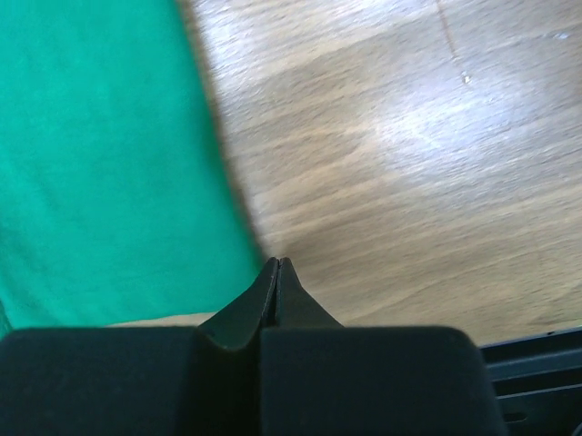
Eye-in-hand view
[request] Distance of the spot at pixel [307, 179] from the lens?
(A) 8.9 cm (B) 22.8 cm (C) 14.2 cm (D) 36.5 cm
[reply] C
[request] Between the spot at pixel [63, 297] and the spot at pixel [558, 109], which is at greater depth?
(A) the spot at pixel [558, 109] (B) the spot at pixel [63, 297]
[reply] B
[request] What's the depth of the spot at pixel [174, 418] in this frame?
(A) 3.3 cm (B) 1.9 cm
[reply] A
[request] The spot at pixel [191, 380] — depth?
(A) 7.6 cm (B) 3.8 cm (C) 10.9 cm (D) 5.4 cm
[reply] B
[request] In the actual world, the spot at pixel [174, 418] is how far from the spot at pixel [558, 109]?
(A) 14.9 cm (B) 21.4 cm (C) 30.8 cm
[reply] A
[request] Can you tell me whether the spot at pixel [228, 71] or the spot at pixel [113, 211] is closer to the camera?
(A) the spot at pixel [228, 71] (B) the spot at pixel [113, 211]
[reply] A
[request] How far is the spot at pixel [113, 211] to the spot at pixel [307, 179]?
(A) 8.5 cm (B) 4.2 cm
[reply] A
